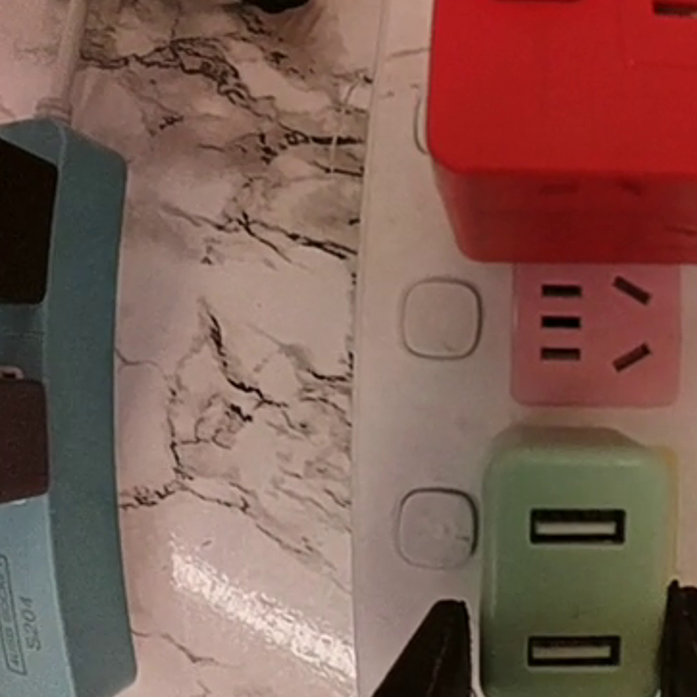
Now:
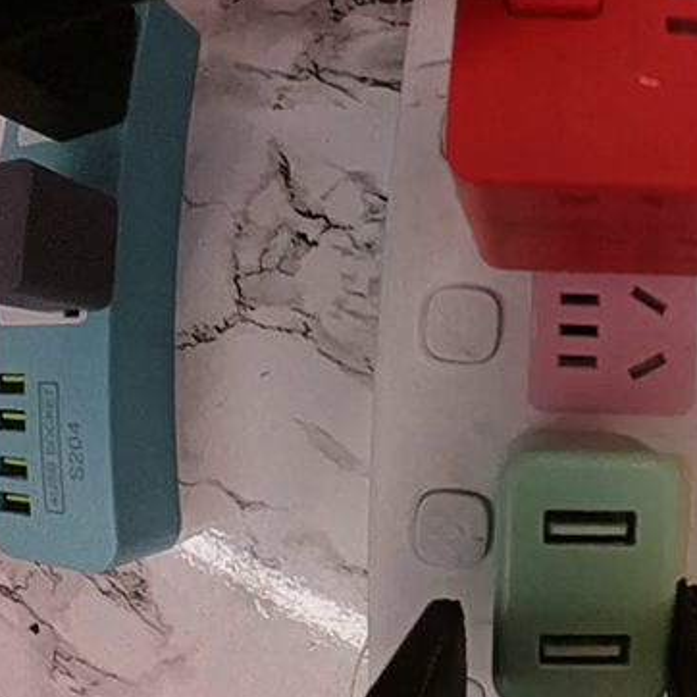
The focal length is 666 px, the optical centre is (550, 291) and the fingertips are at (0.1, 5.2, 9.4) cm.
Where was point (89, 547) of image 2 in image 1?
out of view
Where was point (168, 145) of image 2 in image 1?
[97, 285]
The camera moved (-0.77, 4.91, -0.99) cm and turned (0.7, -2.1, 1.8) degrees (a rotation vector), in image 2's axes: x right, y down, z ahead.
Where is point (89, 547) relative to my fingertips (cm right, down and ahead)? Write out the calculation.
Same point in image 1: out of view, so can't triangulate
Estimated depth: about 12.5 cm
Right of the camera: about -11.1 cm
Down from the camera: about 6.2 cm
From the fingertips = (right, down, depth) - fingertips = (-11.1, 6.2, 12.5) - (0.1, 5.2, 9.4) = (-11.2, 1.0, 3.1) cm
Is that point where the fingertips would close? no
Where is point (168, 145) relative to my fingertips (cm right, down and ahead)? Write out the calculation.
Same point in image 1: (97, 285)
Lens distortion: too large to triangulate
Estimated depth: about 16.2 cm
Right of the camera: about -10.7 cm
Down from the camera: about -4.1 cm
From the fingertips = (right, down, depth) - fingertips = (-10.7, -4.1, 16.2) - (0.1, 5.2, 9.4) = (-10.8, -9.3, 6.8) cm
Is that point where the fingertips would close? no
